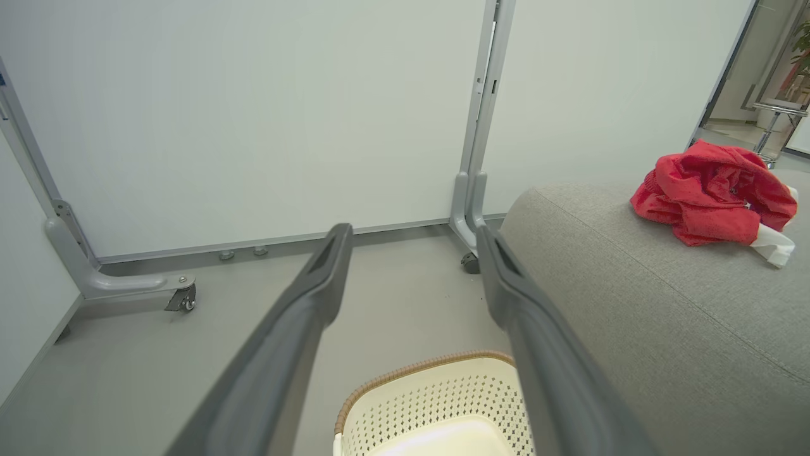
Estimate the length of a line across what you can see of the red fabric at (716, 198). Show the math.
True size ≈ 13.9 cm
Edge pixels: (689, 244), (747, 150)
Size in the image = √((747 - 689)² + (244 - 150)²) = 110 px
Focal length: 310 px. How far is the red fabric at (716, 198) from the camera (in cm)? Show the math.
Distance from the camera = focal length × true size / size in the image = 310 × 13.9 / 110 = 39.2 cm
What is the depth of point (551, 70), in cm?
85.1
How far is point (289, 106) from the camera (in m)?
0.682
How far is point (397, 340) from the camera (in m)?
0.673
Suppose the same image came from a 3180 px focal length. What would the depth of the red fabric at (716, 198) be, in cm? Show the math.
Distance from the camera = focal length × true size / size in the image = 3180 × 13.9 / 110 = 401.8 cm
